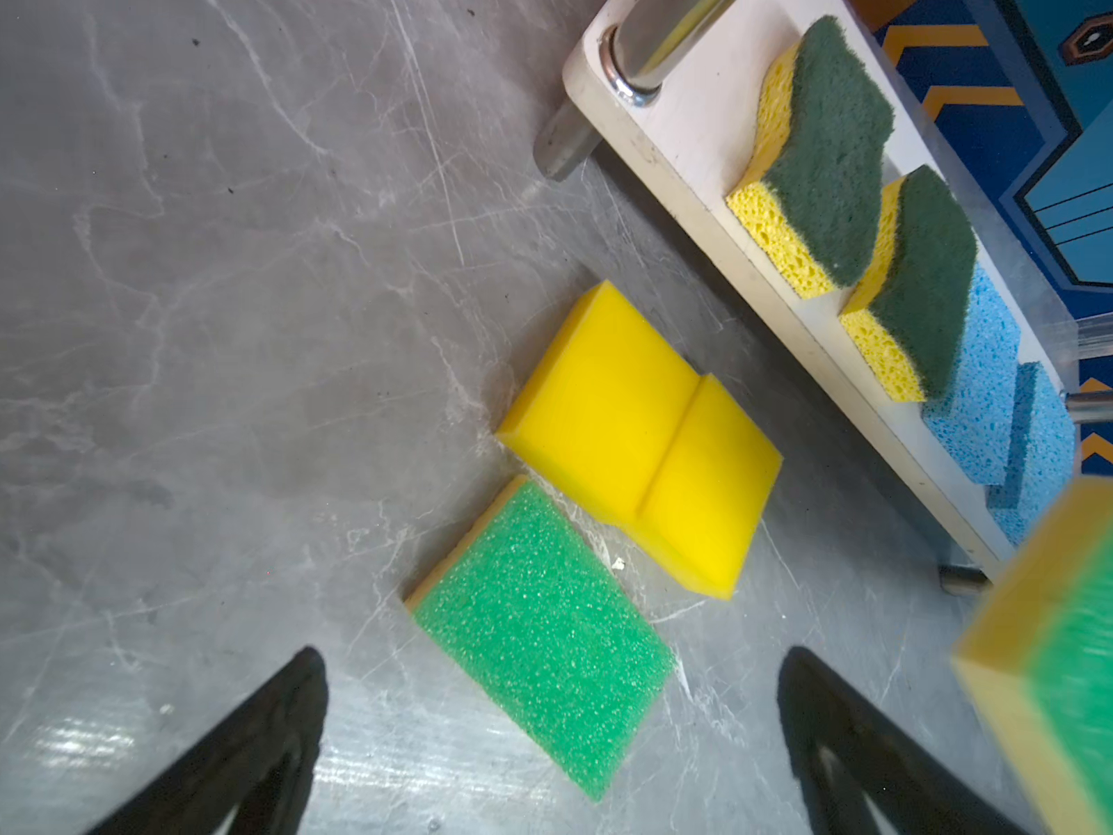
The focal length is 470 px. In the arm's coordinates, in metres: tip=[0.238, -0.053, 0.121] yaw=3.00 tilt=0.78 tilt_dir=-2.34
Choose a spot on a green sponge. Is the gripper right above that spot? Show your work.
Green sponge: pixel (523, 607)
Going straight down, the gripper lands at: (421, 586)
Offset right in the image ≈ 0.041 m
Offset up in the image ≈ -0.011 m
Image right, in the arm's axes = (cos(yaw), sin(yaw)) = (cos(3.00), sin(3.00)) = (-0.990, 0.141)
Image up, in the arm's axes = (-sin(yaw), cos(yaw)) = (-0.141, -0.990)
Move = offset right * image right + offset up * image up = 0.041 * (-0.990, 0.141) + (-0.011) * (-0.141, -0.990) = (-0.039, 0.017) m
New position = tip + move = (0.238, -0.053) + (-0.039, 0.017) = (0.199, -0.036) m
Length of the move = sqrt((-0.039)^2 + 0.017^2) = 0.043 m
Lined up (within 0.02 m)? 0.043 >= 0.02, so no
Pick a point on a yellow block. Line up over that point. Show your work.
Yellow block: pixel (694, 529)
Going straight down, the gripper lands at: (421, 586)
Offset right in the image ≈ 0.129 m
Offset up in the image ≈ 0.014 m
Image right, in the arm's axes = (cos(yaw), sin(yaw)) = (cos(3.00), sin(3.00)) = (-0.990, 0.141)
Image up, in the arm's axes = (-sin(yaw), cos(yaw)) = (-0.141, -0.990)
Move = offset right * image right + offset up * image up = 0.129 * (-0.990, 0.141) + 0.014 * (-0.141, -0.990) = (-0.130, 0.004) m
New position = tip + move = (0.238, -0.053) + (-0.130, 0.004) = (0.108, -0.049) m
Length of the move = sqrt((-0.130)^2 + 0.004^2) = 0.130 m
Lined up to begin with (within 0.02 m)? 0.130 >= 0.02, so no
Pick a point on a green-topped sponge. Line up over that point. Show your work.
Green-topped sponge: pixel (1098, 653)
Going straight down, the gripper lands at: (421, 586)
Offset right in the image ≈ 0.106 m
Offset up in the image ≈ 0.001 m
Image right, in the arm's axes = (cos(yaw), sin(yaw)) = (cos(3.00), sin(3.00)) = (-0.990, 0.141)
Image up, in the arm's axes = (-sin(yaw), cos(yaw)) = (-0.141, -0.990)
Move = offset right * image right + offset up * image up = 0.106 * (-0.990, 0.141) + 0.001 * (-0.141, -0.990) = (-0.105, 0.014) m
New position = tip + move = (0.238, -0.053) + (-0.105, 0.014) = (0.133, -0.039) m
Length of the move = sqrt((-0.105)^2 + 0.014^2) = 0.106 m
Lined up to begin with (within 0.02 m)? 0.106 >= 0.02, so no
